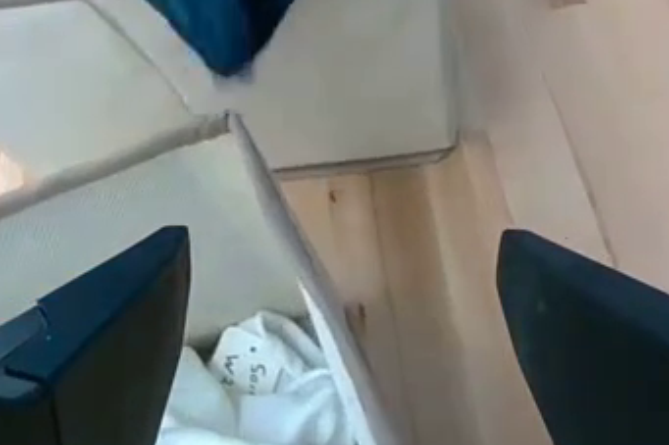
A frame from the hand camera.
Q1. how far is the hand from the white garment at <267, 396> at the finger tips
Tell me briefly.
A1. Approximately 23.1 centimeters.

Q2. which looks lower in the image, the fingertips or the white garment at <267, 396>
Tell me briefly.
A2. In the image, the white garment at <267, 396> appears lower than the fingertips.

